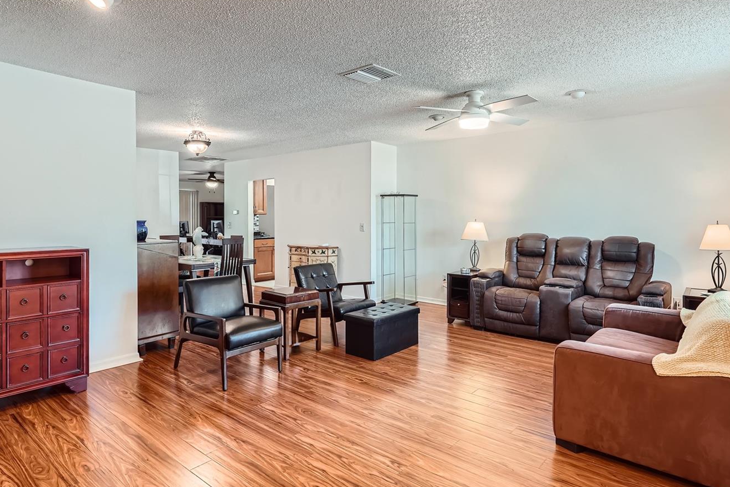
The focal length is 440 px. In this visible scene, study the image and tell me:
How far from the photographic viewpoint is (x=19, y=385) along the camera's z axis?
309 cm

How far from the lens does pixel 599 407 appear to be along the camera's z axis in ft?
8.31

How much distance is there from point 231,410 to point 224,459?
66 centimetres

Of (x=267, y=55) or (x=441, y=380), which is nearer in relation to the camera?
(x=267, y=55)

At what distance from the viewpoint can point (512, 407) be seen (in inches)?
128

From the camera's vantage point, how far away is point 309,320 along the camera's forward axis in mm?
5984

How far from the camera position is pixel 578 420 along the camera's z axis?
2.61 meters

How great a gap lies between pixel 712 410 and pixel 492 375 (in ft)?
5.97

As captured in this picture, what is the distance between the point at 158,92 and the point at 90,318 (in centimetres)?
213

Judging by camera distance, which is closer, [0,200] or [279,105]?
[0,200]

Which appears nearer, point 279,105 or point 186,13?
point 186,13

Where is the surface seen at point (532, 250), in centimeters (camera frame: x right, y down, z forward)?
(210, 8, 563)

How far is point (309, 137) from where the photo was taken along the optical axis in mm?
6405

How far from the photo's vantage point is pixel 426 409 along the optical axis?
3199 millimetres

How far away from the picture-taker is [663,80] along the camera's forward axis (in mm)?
3828

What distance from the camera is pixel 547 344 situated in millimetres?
4914

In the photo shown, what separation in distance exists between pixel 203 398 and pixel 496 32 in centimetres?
329

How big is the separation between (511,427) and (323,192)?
17.2 feet

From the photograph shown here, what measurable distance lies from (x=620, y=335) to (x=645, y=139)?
3032 mm

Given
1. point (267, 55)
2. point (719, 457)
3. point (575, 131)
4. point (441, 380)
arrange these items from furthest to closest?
point (575, 131) → point (441, 380) → point (267, 55) → point (719, 457)

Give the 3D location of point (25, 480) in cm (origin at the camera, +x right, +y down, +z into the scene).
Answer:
(-175, 122, 229)

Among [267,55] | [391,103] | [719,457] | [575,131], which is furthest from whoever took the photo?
[575,131]

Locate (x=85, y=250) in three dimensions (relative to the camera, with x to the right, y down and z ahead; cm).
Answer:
(-217, 5, 339)
